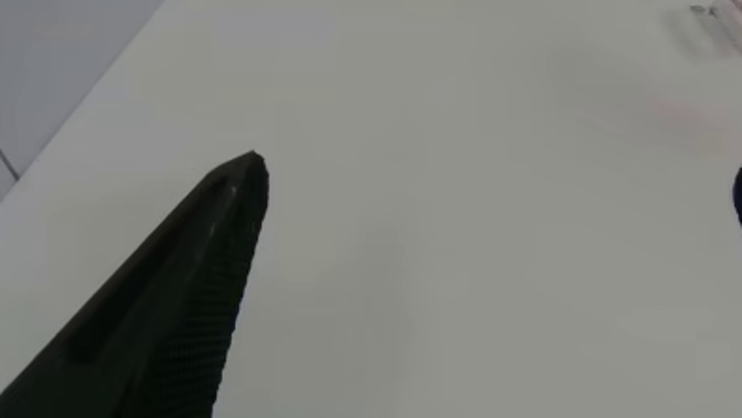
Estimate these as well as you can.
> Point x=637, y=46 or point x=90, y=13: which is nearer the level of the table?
Point x=637, y=46 is lower.
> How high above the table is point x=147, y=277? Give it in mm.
It's 168 millimetres up.
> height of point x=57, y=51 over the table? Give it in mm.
It's 38 millimetres up.
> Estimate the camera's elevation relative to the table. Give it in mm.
It's 232 millimetres up.
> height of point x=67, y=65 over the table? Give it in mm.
It's 26 millimetres up.
